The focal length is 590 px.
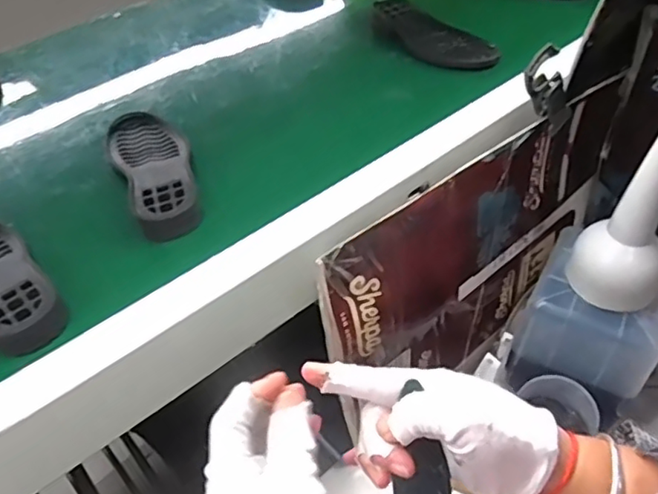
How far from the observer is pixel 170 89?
2.333 feet

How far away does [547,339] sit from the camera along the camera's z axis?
0.61 m

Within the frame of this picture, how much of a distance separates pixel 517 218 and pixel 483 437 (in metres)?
0.42

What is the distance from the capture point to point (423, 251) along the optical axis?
23.61 inches

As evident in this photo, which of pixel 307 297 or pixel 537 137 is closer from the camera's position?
pixel 307 297

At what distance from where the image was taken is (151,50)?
788 mm

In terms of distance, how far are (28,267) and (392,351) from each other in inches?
14.18

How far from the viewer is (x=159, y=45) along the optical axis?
0.80m

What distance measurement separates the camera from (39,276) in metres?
0.47

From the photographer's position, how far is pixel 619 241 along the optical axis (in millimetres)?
553

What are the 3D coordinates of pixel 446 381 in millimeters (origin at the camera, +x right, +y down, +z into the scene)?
(70, 80, 346)

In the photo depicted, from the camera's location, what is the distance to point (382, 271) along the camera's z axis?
1.816 ft

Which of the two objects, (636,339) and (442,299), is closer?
(636,339)

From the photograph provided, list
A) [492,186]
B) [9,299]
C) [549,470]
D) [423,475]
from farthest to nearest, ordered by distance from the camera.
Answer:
1. [492,186]
2. [9,299]
3. [423,475]
4. [549,470]

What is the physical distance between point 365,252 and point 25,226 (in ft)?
1.00

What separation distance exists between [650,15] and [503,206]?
0.25 meters

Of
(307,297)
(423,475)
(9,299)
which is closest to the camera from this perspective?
(423,475)

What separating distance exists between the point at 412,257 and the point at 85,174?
33.4 cm

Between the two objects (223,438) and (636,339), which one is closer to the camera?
(223,438)

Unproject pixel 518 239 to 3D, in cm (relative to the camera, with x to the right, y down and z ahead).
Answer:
(23.2, -0.9, 71.3)

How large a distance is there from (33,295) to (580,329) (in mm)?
493

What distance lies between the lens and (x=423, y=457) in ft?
1.18

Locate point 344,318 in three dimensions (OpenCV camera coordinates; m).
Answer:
(0.015, 0.067, 0.555)
